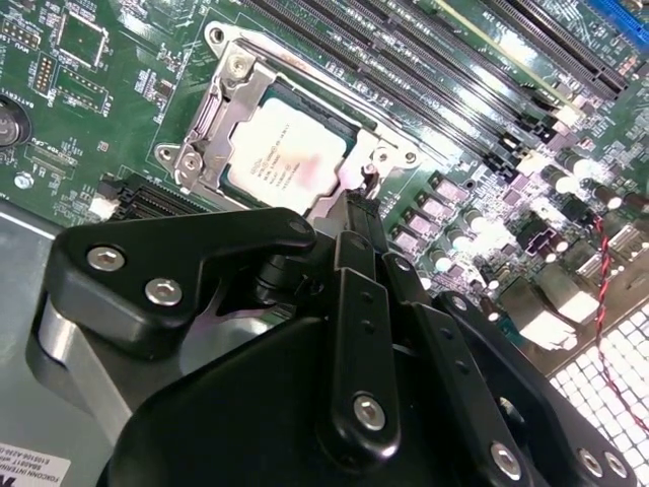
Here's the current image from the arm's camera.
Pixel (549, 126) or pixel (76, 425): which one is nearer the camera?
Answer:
pixel (76, 425)
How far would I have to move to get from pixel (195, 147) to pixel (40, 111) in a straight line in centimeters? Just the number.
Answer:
6.8
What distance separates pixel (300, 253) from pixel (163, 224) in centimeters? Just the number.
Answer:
3.7
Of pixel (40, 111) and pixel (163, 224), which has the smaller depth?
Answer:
pixel (163, 224)
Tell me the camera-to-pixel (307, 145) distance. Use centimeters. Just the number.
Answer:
16.8
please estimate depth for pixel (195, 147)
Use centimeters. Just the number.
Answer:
17.3
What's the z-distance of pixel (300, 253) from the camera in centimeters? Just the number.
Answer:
10.9
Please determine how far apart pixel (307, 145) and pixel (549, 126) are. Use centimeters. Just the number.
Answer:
9.9
